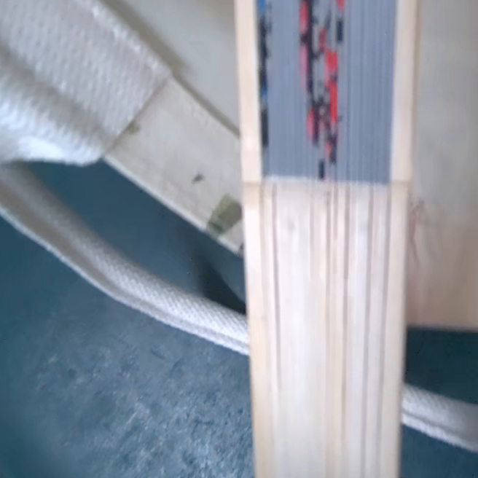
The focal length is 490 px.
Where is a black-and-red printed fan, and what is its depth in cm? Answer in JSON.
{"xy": [328, 261], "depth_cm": 6.6}
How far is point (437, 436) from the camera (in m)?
0.24
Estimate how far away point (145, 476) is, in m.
0.24
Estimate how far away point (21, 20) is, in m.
0.08
